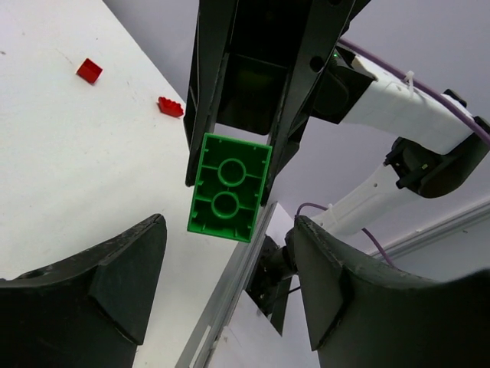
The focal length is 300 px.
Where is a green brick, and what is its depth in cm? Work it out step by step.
Position in the image: (233, 165)
Opposite edges: (219, 236), (238, 140)
Size in pixels = sqrt((238 - 219)^2 + (236 - 140)^2) = 98 px
Actual size: about 4.6 cm
Depth = focal length * actual size / size in pixels = 300 * 4.6 / 98 = 14.1 cm
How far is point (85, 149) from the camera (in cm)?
45.3
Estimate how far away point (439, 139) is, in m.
0.371
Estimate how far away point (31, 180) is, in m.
0.363
